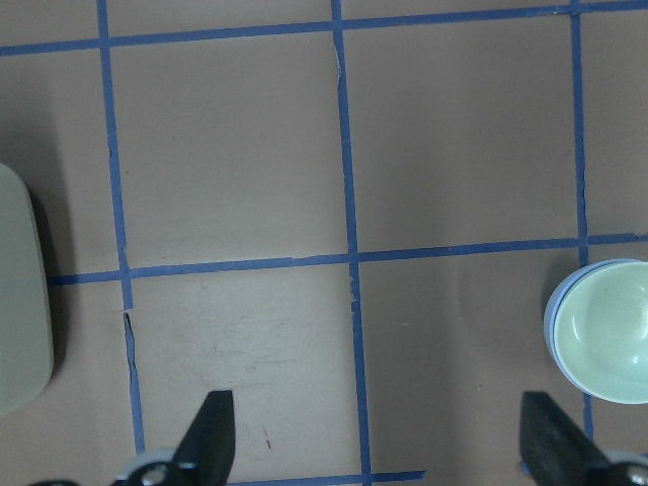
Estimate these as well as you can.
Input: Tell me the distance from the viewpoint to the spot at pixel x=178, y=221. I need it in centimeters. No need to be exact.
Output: 50 centimeters.
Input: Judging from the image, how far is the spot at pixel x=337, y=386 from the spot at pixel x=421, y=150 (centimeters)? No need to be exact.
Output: 27 centimeters.
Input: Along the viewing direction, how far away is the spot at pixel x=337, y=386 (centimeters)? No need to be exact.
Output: 50 centimeters.
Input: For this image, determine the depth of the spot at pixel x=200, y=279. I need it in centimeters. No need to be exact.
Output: 50 centimeters.
